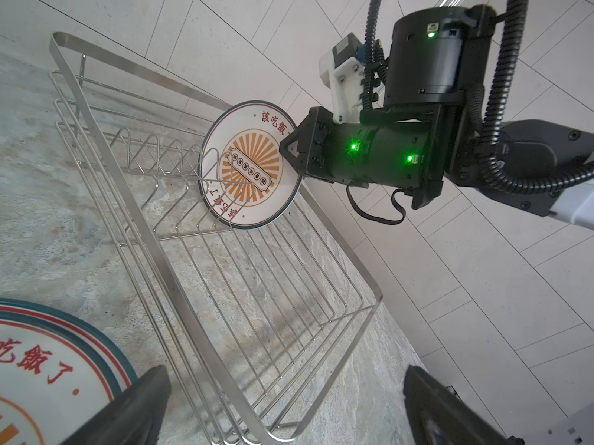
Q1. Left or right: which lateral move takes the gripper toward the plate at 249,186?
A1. left

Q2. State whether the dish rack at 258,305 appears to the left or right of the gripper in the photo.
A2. left

